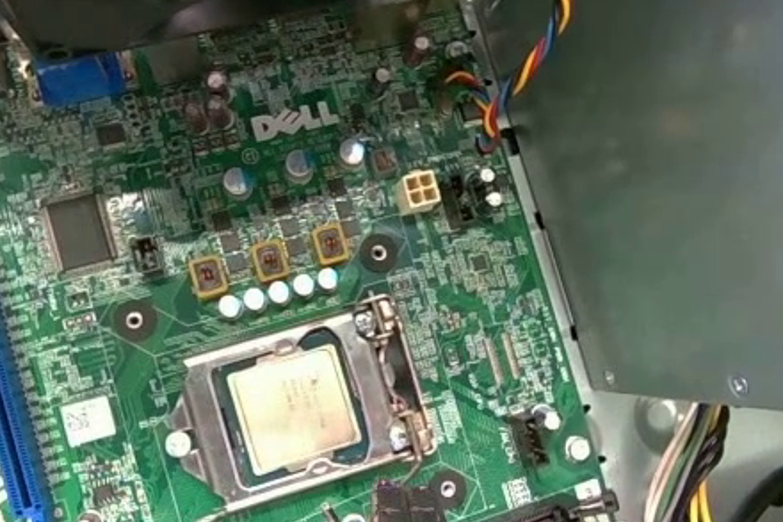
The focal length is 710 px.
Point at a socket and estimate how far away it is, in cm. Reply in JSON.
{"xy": [298, 408], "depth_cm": 20.3}
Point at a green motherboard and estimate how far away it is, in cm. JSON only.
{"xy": [73, 367], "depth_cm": 20.1}
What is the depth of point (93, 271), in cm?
20.4
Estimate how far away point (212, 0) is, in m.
0.163
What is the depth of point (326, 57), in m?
0.222
